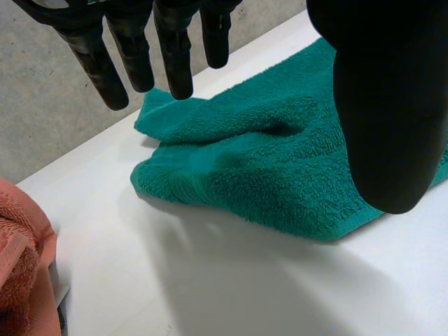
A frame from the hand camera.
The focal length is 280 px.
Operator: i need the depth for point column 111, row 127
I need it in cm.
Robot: 62.1 centimetres
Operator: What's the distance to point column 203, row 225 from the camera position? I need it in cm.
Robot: 22.0 centimetres
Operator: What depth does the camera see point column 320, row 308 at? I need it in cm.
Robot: 13.8 centimetres
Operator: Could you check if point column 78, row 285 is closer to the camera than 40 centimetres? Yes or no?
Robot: Yes
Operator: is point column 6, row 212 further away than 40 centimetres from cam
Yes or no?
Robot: No
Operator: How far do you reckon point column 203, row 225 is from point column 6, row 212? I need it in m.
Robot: 0.180 metres
